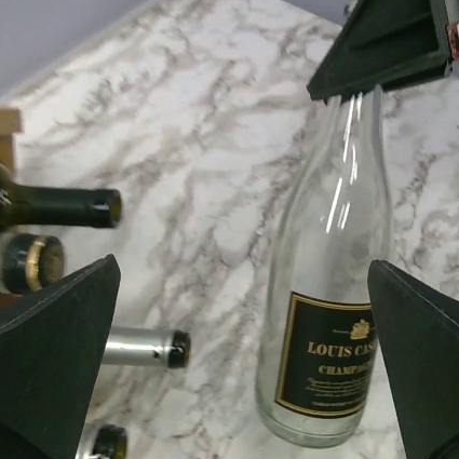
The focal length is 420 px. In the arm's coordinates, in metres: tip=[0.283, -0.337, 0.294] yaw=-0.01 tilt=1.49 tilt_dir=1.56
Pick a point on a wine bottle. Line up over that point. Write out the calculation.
Wine bottle: at (134, 347)
Spot straight below the gripper: (254, 418)
Error right in the picture ≈ -0.087 m
Error up in the picture ≈ 0.031 m
Picture right, in the arm's axes = (cos(yaw), sin(yaw)) = (cos(-0.01), sin(-0.01)) = (1.000, -0.010)
Picture up, in the arm's axes = (-sin(yaw), cos(yaw)) = (0.010, 1.000)
Move = error right * picture right + error up * picture up = -0.087 * (1.000, -0.010) + 0.031 * (0.010, 1.000) = (-0.087, 0.032) m
Target = tip + move = (0.283, -0.337) + (-0.087, 0.032) = (0.196, -0.305) m
Length of the move = sqrt((-0.087)^2 + 0.032^2) = 0.093 m
Lined up before moving (within 0.02 m)? 0.093 >= 0.02, so no
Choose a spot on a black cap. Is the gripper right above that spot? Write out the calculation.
Black cap: at (179, 352)
Spot straight below the gripper: (254, 418)
Error right in the picture ≈ -0.054 m
Error up in the picture ≈ 0.028 m
Picture right, in the arm's axes = (cos(yaw), sin(yaw)) = (cos(-0.01), sin(-0.01)) = (1.000, -0.010)
Picture up, in the arm's axes = (-sin(yaw), cos(yaw)) = (0.010, 1.000)
Move = error right * picture right + error up * picture up = -0.054 * (1.000, -0.010) + 0.028 * (0.010, 1.000) = (-0.054, 0.029) m
Target = tip + move = (0.283, -0.337) + (-0.054, 0.029) = (0.229, -0.308) m
Length of the move = sqrt((-0.054)^2 + 0.029^2) = 0.061 m
Lined up (within 0.02 m)? 0.061 >= 0.02, so no
